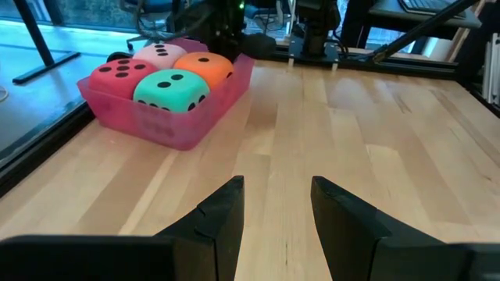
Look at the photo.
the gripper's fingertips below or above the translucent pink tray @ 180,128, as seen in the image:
below
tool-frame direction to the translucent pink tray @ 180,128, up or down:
down
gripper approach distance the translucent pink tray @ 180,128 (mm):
214
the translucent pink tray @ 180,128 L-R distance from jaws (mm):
left 104
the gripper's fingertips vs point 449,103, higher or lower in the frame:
lower
